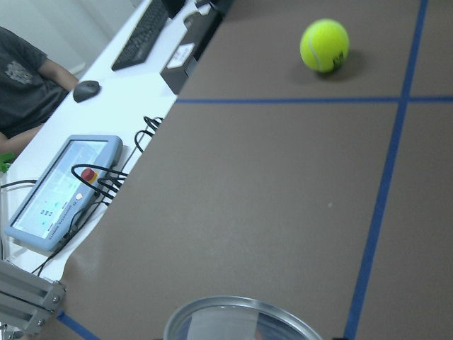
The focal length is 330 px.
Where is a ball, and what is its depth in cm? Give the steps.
Location: (324, 42)
Endpoints: (300, 45), (348, 45)
Size in pixels = 348 - 300 = 48 px
Real size ~ 7.5 cm
Depth = focal length * real size / size in pixels = 330 * 7.5 / 48 = 51.6 cm
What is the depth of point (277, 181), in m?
0.453
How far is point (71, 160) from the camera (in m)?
0.866
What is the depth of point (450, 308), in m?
0.287
